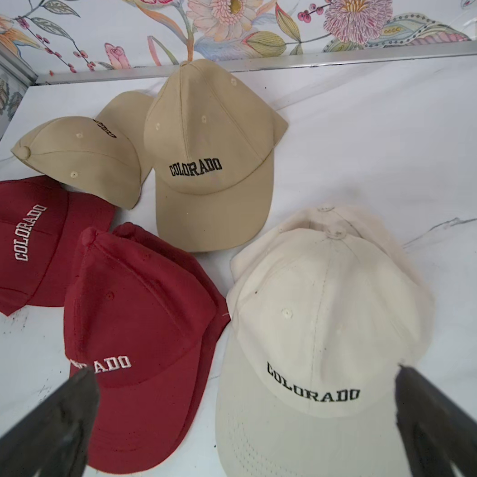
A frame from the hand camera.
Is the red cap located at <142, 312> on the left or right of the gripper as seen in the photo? Left
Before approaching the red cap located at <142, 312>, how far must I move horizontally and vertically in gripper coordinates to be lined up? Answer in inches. Left 3.9 inches, down 4.6 inches
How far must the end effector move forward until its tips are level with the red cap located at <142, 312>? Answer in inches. Around 6.1 inches
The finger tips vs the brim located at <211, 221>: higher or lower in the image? Lower
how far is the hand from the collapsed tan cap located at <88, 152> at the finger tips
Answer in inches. Around 15.7 inches
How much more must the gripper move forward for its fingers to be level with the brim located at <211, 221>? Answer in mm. Around 284 millimeters
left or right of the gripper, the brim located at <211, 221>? Left
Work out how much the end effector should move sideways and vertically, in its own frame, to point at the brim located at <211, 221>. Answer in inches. Left 1.8 inches, down 3.8 inches
